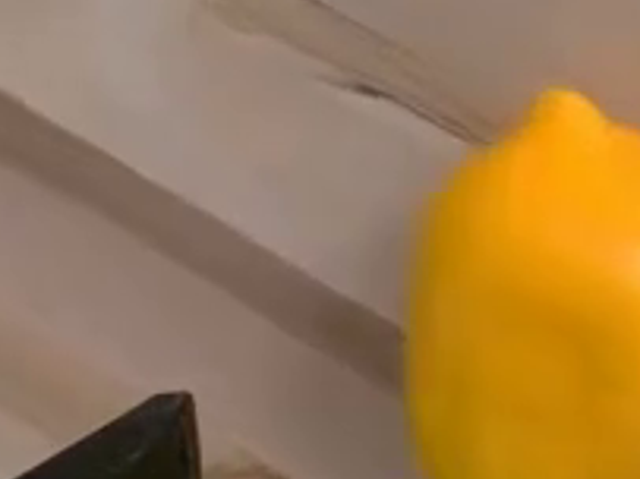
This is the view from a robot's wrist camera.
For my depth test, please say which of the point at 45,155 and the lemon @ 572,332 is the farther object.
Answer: point at 45,155
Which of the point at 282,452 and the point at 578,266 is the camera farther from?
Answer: point at 282,452
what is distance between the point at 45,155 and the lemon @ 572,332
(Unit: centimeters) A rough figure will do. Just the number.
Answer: 10
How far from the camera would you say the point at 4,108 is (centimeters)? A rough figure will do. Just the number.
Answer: 18
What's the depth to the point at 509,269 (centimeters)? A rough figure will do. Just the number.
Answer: 13
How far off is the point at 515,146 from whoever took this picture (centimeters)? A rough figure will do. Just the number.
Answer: 13
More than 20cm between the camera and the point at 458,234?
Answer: no
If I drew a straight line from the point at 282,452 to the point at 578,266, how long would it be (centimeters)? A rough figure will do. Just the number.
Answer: 9
